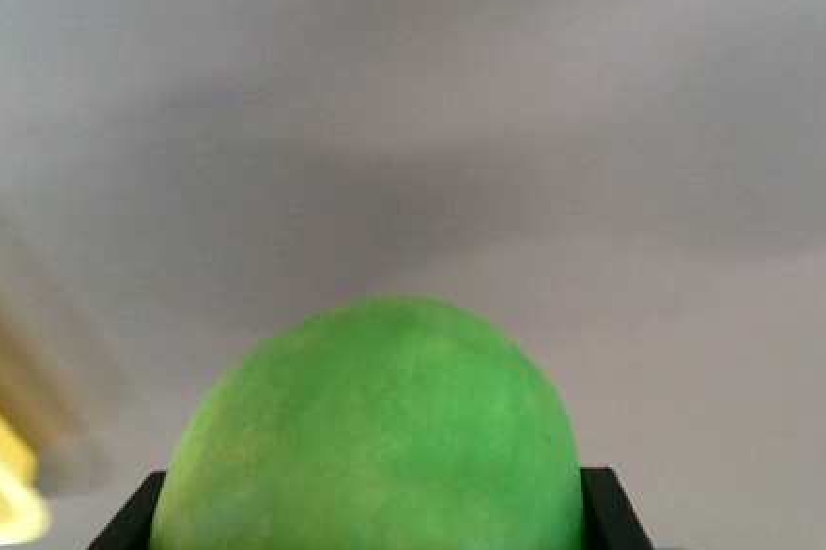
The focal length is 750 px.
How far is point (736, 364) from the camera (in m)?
0.293
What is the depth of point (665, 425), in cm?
31.9
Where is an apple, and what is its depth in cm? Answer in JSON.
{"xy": [370, 512], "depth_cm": 11.2}
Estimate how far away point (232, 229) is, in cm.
28.6
